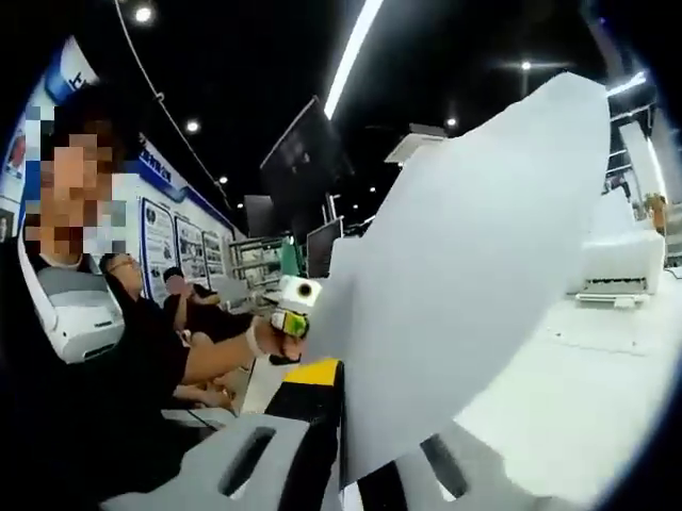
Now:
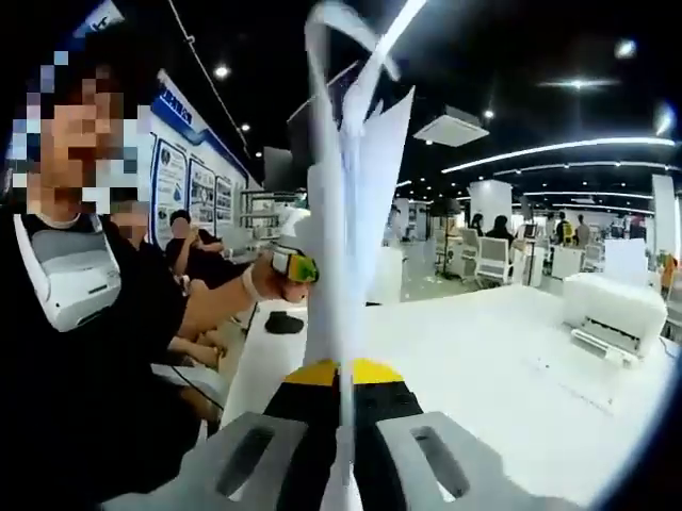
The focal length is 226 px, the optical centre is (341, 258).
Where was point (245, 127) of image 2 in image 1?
[223, 179]
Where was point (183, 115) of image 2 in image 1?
[162, 173]
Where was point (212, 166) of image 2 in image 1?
[197, 222]
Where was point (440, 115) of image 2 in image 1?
[406, 135]
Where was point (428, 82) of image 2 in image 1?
[388, 104]
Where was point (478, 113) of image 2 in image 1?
[443, 123]
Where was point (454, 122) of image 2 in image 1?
[420, 139]
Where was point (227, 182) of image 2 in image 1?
[214, 236]
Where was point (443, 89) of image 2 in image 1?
[404, 108]
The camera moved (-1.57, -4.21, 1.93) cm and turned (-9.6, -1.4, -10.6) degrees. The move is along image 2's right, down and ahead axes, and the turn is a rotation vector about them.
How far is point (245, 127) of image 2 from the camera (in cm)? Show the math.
Same point in image 1: (223, 179)
Lens distortion: too large to triangulate
Depth by eye ≈ 294.3 cm
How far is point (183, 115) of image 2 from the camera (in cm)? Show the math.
Same point in image 1: (162, 173)
Lens distortion: too large to triangulate
Depth by eye ≈ 167.8 cm
